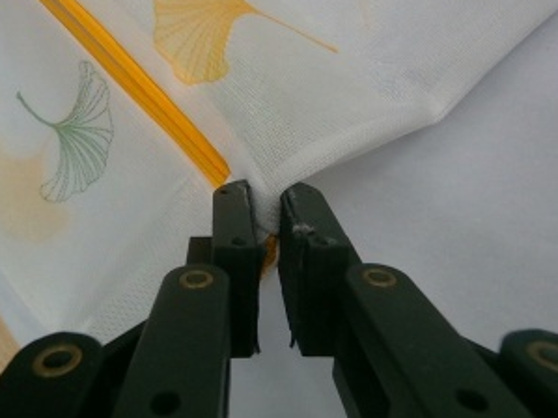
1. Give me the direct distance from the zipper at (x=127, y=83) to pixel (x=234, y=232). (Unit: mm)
107 mm
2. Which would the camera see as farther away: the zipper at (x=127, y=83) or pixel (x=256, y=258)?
the zipper at (x=127, y=83)
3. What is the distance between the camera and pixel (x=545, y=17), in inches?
5.6 in
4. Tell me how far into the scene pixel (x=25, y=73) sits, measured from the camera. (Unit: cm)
16.9 cm
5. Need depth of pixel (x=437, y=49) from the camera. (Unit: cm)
14.5 cm
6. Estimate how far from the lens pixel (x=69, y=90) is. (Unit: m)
0.164 m
